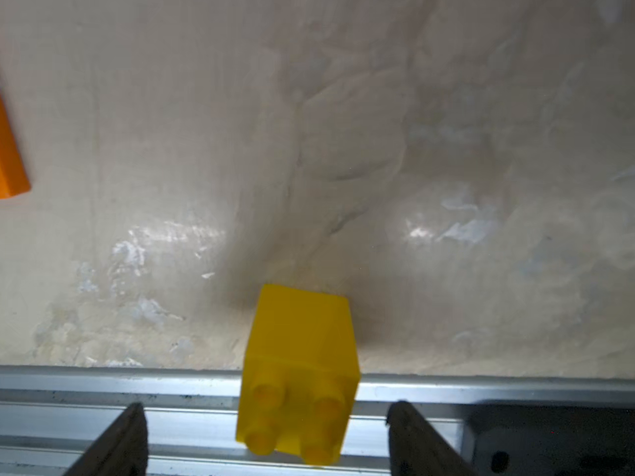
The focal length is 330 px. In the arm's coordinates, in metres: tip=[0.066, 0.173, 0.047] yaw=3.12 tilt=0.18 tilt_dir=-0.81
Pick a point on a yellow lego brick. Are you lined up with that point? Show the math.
Yellow lego brick: at (301, 367)
Where the gripper would land: (270, 428)
Error right in the image ~ 0.008 m
Error up in the image ~ 0.018 m
Image right, in the arm's axes = (cos(yaw), sin(yaw)) = (cos(3.12), sin(3.12)) = (-1.000, 0.022)
Image up, in the arm's axes = (-sin(yaw), cos(yaw)) = (-0.022, -1.000)
Move = error right * image right + error up * image up = 0.008 * (-1.000, 0.022) + 0.018 * (-0.022, -1.000) = (-0.008, -0.018) m
Target = tip + move = (0.066, 0.173) + (-0.008, -0.018) = (0.058, 0.155) m
Length of the move = sqrt((-0.008)**2 + (-0.018)**2) = 0.01970 m
Lined up (within 0.02 m)? 0.01970 < 0.02, so yes
